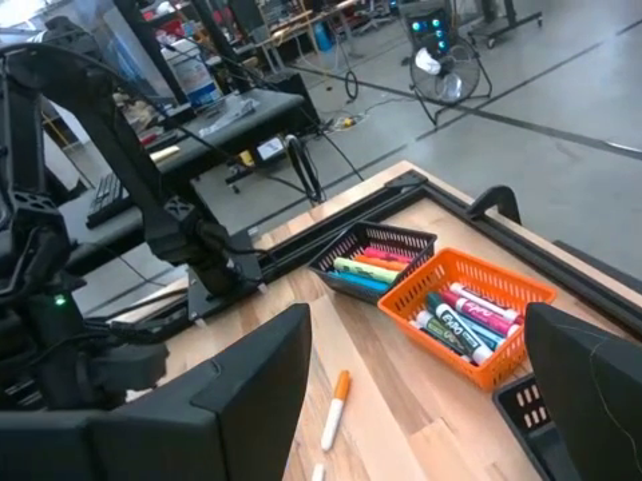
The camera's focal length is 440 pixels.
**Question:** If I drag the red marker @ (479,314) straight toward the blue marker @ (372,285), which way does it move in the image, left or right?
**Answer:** left

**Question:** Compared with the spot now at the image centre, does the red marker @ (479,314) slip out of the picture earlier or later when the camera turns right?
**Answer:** later

